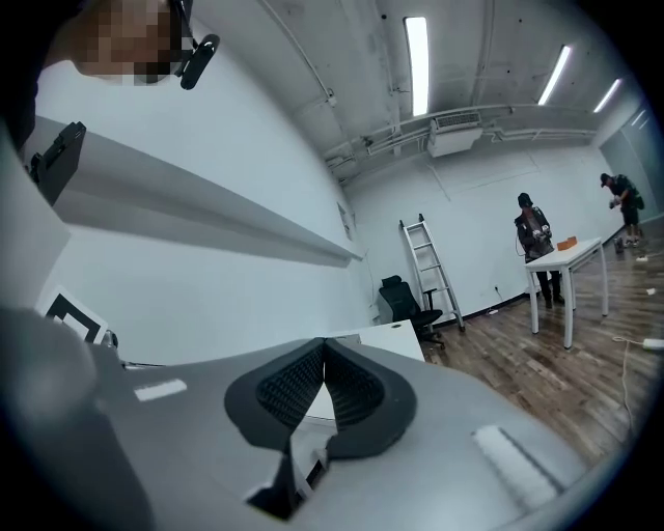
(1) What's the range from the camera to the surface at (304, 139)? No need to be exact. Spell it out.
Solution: one hundred sixty-two centimetres
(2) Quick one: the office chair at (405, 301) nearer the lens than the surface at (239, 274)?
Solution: no
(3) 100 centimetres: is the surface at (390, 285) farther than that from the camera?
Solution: yes
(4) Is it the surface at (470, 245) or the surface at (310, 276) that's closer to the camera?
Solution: the surface at (310, 276)
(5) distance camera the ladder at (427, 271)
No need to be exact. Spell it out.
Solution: two hundred thirty-eight centimetres
